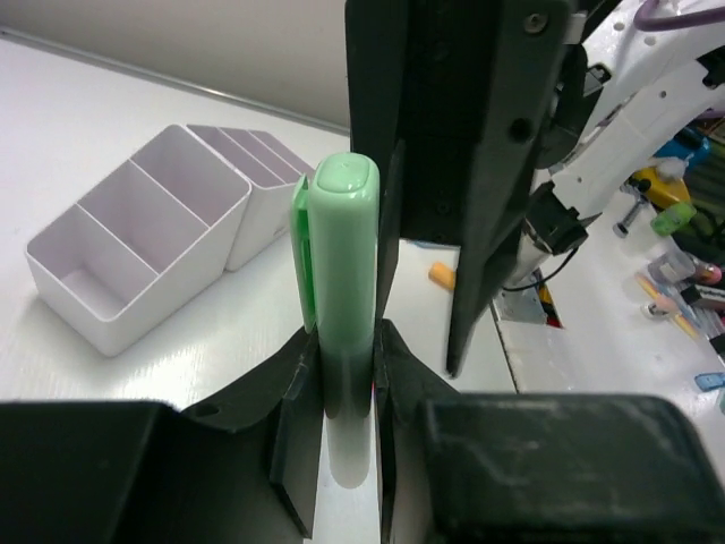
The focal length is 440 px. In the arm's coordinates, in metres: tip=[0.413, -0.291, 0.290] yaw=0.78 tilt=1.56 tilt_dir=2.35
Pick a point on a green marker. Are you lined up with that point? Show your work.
Green marker: pixel (346, 249)
Where the gripper would land, going straight down: (225, 501)
Error right in the image ~ -0.020 m (measured in the arm's xy plane; from this camera angle, the point appears right of the landing spot)
Error up in the image ~ -0.021 m (measured in the arm's xy plane; from this camera angle, the point appears above the landing spot)
Image right, in the arm's axes = (cos(yaw), sin(yaw)) = (cos(0.78), sin(0.78)) = (0.711, 0.703)
Image up, in the arm's axes = (-sin(yaw), cos(yaw)) = (-0.703, 0.711)
Move = error right * image right + error up * image up = -0.020 * (0.711, 0.703) + (-0.021) * (-0.703, 0.711) = (0.001, -0.029) m
Goal = tip + move = (0.413, -0.291) + (0.001, -0.029) = (0.414, -0.320) m
Length of the move = sqrt(0.001**2 + (-0.029)**2) = 0.029 m
Lined up (within 0.02 m)? 0.029 >= 0.02, so no
